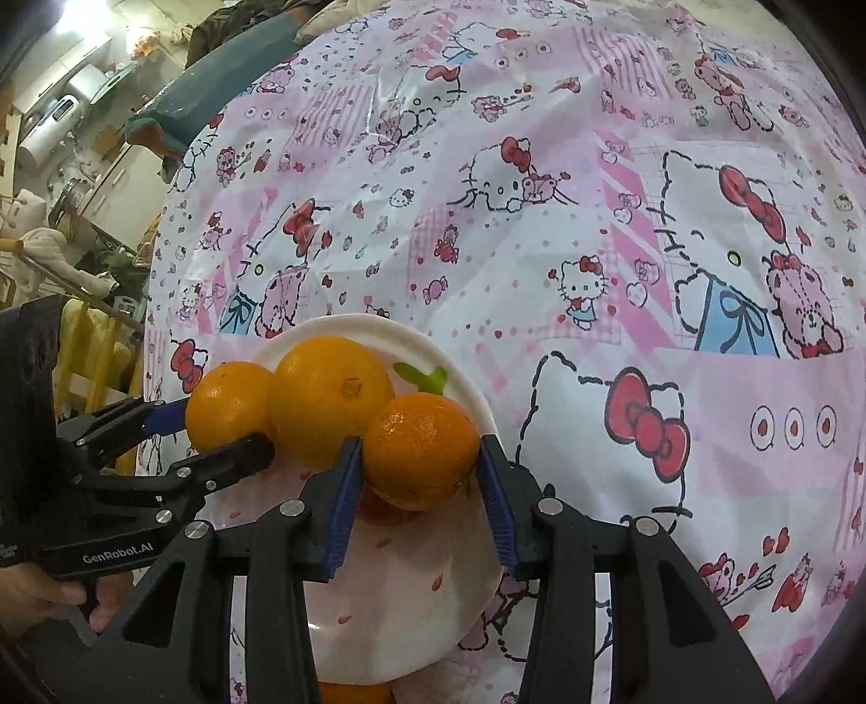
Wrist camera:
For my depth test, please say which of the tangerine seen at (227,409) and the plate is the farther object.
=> the tangerine
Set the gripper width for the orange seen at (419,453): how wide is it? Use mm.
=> 36 mm
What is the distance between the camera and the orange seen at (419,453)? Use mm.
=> 100 mm
